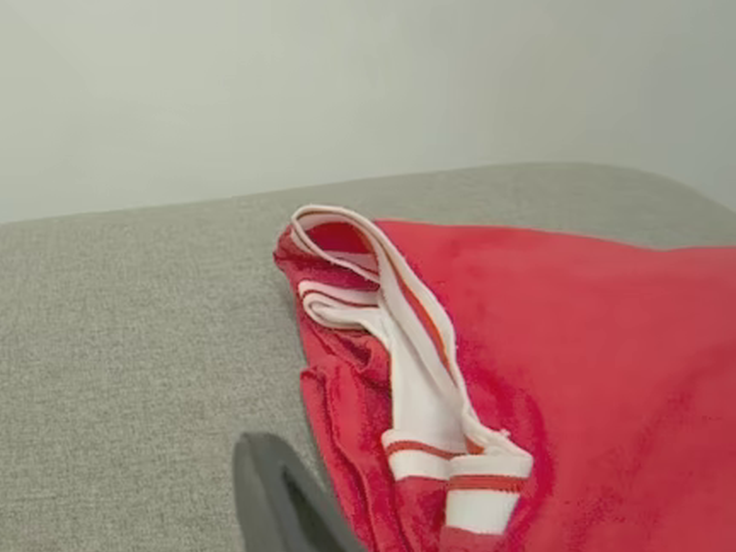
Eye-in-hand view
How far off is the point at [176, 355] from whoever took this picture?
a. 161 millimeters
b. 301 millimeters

b.

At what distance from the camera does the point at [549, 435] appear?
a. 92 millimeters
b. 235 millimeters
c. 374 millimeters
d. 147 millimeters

b.

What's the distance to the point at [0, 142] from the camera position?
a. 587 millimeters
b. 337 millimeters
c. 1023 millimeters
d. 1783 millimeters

a.

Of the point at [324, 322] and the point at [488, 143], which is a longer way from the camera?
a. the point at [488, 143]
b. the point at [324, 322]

a.

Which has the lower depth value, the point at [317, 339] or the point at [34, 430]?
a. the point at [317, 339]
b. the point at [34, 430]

b.

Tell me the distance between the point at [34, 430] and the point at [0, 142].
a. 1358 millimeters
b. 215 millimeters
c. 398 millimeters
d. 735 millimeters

c.

